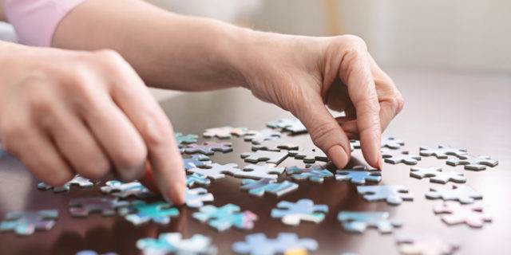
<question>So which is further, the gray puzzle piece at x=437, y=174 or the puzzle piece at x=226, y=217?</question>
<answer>gray puzzle piece</answer>
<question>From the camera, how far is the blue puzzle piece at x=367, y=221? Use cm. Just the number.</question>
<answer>33.6</answer>
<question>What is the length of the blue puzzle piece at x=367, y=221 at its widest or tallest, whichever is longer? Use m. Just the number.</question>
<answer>0.027</answer>
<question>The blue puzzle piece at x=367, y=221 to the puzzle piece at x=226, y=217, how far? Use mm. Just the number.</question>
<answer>59</answer>
